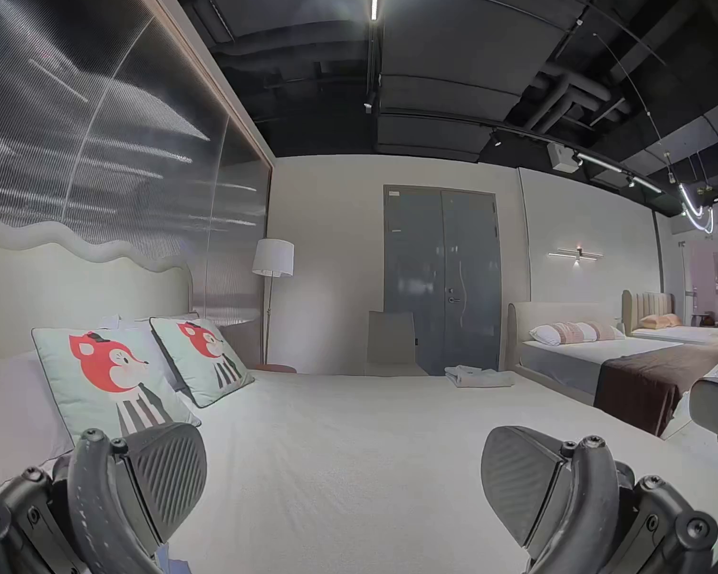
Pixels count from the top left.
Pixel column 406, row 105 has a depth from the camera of 2.22 metres.
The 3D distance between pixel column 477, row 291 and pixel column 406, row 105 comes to 2.18 metres.
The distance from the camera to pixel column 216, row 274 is 1.95 metres.
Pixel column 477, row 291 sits 3.01 metres from the camera.
